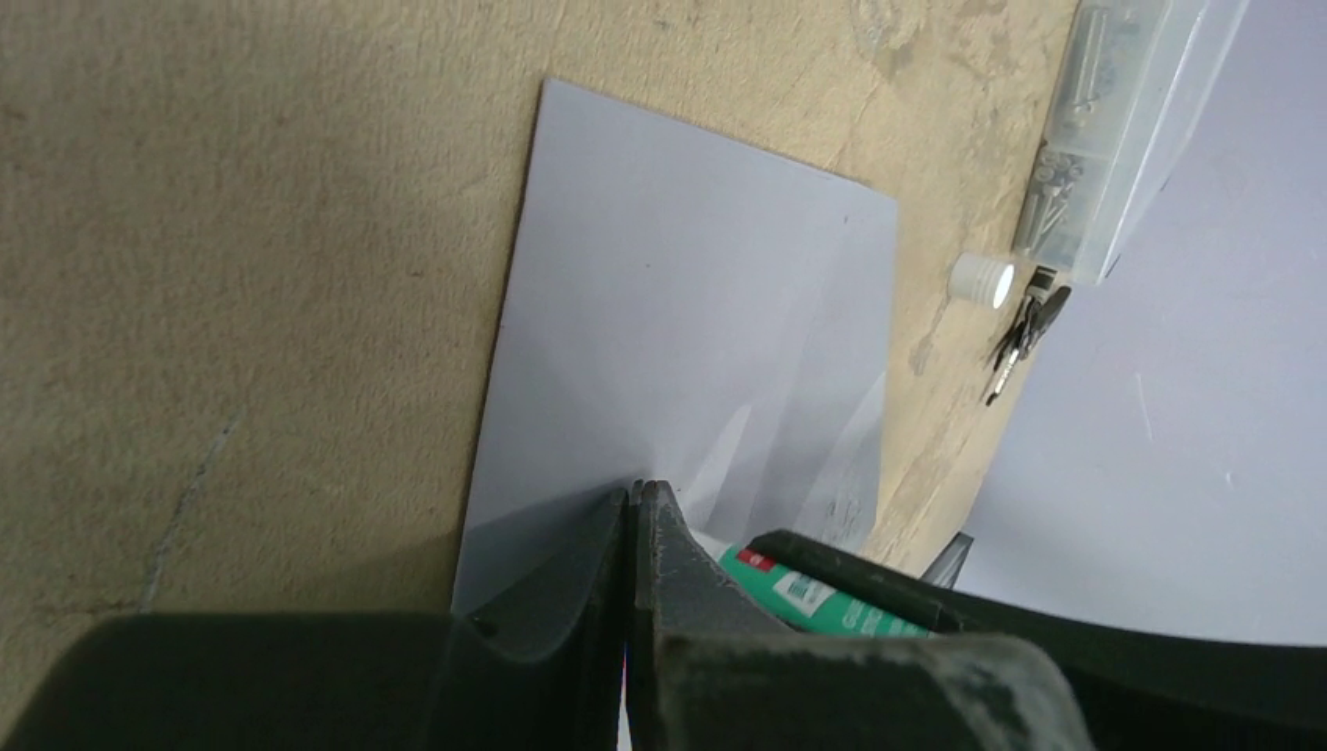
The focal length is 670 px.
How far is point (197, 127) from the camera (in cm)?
6.5
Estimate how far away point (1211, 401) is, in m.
0.55
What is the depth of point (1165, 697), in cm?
12.6
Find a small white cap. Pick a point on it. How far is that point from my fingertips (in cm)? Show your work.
Where the fingertips would meet: at (637, 492), depth ≈ 14.8 cm
Small white cap: at (983, 274), depth ≈ 28.3 cm
Ahead = object depth - fingertip depth = 28.3 - 14.8 = 13.5 cm
Right of the fingertips ≈ 13.9 cm
Down from the fingertips ≈ -6.9 cm
Straight-line distance = sqrt(ahead^2 + right^2 + down^2) = sqrt(13.5^2 + 13.9^2 + (-6.9)^2) = 20.6 cm
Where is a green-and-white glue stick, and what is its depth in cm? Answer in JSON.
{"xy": [798, 598], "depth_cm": 15.1}
